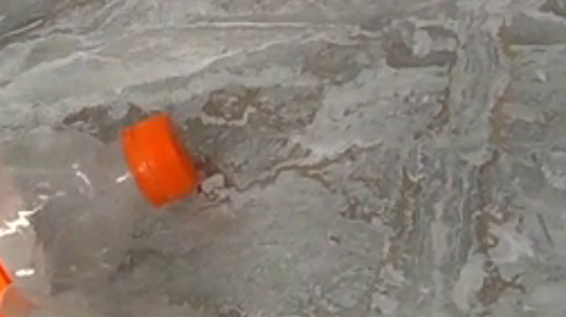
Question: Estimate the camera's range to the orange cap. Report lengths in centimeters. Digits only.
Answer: 30.4

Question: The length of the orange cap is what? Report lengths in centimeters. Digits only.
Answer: 2.9

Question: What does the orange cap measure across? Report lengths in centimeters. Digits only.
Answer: 1.9

